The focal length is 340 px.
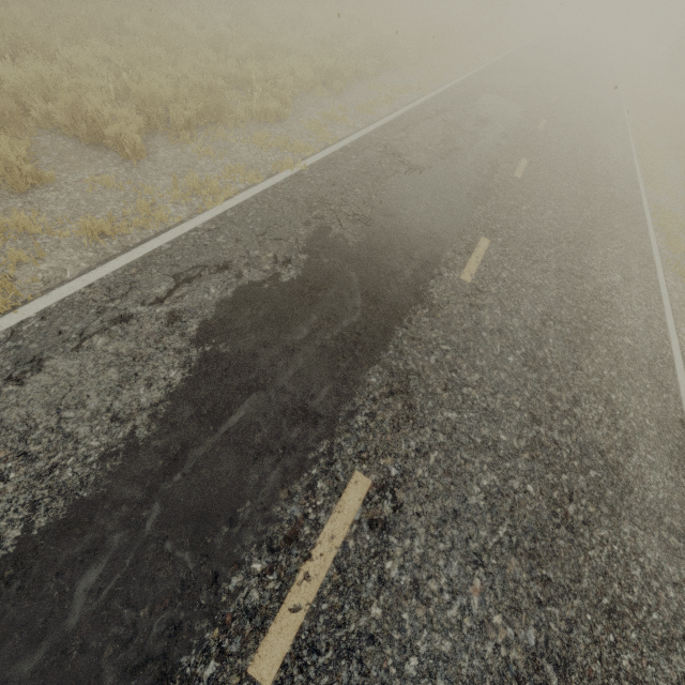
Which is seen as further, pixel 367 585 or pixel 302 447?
pixel 302 447

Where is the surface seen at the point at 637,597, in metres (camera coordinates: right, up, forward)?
(2.66, -2.30, 3.08)

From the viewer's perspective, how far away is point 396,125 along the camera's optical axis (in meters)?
8.80

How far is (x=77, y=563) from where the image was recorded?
2.29 metres

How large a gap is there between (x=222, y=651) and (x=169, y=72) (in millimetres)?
9785

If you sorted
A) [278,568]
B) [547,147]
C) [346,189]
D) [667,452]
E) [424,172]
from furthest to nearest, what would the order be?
[547,147], [424,172], [346,189], [667,452], [278,568]

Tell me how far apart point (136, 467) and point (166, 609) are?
1016 millimetres

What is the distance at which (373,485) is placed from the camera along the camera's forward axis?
10.0 feet

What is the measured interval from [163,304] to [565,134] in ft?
47.3

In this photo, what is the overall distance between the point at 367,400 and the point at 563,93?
67.1 feet

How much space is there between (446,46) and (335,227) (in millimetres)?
17878

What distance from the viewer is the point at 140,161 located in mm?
5605

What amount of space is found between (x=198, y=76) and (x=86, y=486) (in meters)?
8.35

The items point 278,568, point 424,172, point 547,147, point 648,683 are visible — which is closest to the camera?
point 278,568

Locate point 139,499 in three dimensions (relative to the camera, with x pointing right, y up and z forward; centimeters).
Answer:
(-153, -118, 259)

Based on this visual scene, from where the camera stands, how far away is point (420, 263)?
5.25m

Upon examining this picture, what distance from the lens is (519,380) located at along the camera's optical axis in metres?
4.28

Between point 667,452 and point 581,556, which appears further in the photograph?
point 667,452

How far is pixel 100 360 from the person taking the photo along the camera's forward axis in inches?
127

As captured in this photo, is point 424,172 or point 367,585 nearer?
point 367,585

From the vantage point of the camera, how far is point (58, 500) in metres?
2.48

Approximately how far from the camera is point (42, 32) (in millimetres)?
7152

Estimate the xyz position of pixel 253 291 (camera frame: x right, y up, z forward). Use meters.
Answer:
(-1.08, 0.62, 4.16)
